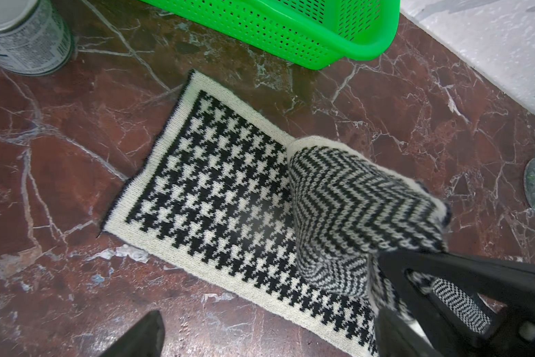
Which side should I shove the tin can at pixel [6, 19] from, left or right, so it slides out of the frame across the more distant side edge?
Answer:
left
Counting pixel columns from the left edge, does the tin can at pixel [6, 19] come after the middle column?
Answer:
no
